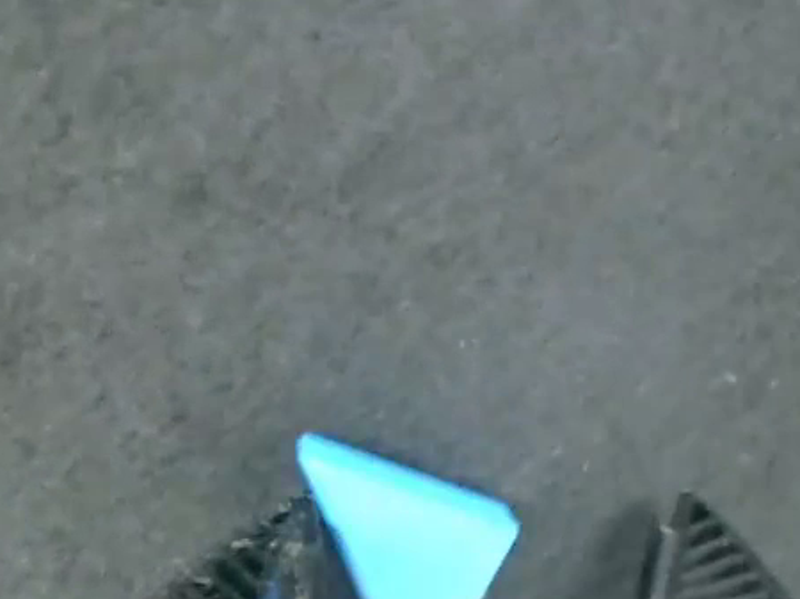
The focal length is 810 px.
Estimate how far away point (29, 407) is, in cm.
11.4
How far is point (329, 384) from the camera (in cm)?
11.9
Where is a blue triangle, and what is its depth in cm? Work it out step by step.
Pixel: (424, 541)
Edges: (352, 573), (504, 504)
Size in pixels = √((504 − 352)² + (573 − 504)²) = 167 px
Real size ≈ 2.6 cm
Distance from the camera = focal length × real size ÷ size in pixels = 810 × 2.6 ÷ 167 = 12.6 cm
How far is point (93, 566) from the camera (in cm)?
12.5
